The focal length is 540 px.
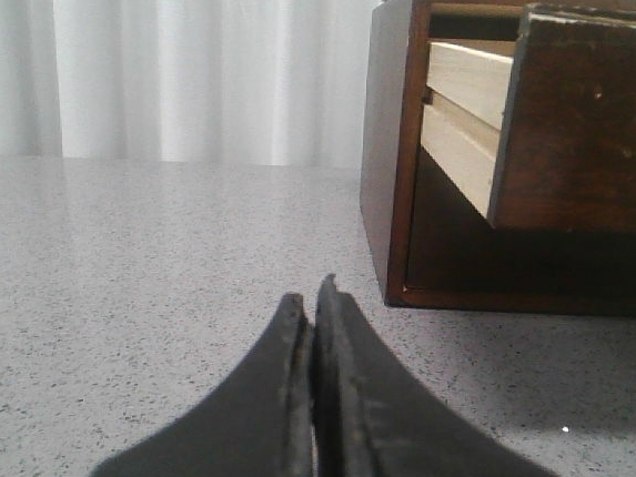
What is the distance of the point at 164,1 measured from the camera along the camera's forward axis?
70.0 centimetres

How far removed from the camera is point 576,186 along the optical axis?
196 mm

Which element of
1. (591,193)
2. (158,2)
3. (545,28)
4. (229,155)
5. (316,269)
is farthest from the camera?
(229,155)

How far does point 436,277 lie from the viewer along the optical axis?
36.9 centimetres

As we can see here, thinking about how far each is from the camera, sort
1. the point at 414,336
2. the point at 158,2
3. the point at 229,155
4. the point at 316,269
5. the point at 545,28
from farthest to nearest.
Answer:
the point at 229,155 > the point at 158,2 > the point at 316,269 > the point at 414,336 > the point at 545,28

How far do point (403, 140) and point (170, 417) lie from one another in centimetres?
20.7

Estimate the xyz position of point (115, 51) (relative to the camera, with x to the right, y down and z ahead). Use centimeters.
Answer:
(-27.2, -25.2, 72.5)

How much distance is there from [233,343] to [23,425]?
0.368 ft

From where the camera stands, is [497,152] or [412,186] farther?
[412,186]

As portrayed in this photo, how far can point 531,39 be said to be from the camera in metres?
0.178

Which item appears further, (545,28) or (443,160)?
(443,160)

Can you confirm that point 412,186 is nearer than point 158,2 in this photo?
Yes

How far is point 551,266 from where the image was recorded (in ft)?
1.199

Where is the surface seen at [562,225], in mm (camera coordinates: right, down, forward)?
(90, -5, 202)

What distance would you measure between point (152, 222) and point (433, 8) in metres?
0.335

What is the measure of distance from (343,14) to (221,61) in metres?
0.176

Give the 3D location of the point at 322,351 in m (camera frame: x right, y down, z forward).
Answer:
(0.001, 0.021, 0.105)

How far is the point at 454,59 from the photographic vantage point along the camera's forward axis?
10.54 inches

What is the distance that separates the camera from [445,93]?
11.04 inches

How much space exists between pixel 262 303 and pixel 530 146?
0.754ft

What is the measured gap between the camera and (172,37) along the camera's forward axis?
71.7 centimetres

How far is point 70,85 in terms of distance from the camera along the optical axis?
74.3 cm

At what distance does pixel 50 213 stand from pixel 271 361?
528 millimetres
